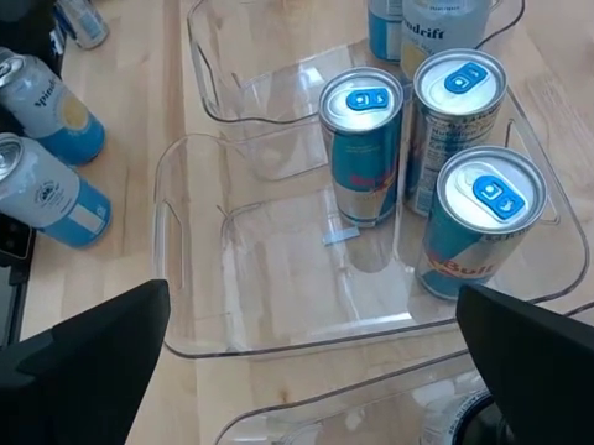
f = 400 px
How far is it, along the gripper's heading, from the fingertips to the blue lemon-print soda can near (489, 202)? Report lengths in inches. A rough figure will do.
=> 4 in
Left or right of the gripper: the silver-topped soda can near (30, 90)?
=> left
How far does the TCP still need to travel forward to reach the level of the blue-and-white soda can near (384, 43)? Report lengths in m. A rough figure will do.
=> 0.34 m
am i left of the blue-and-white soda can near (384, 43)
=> yes
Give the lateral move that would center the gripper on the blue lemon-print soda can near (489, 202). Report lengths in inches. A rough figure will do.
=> 4 in right
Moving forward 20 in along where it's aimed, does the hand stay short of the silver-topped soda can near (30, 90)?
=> no
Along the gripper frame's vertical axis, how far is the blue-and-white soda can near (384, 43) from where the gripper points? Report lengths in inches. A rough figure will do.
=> 3 in up
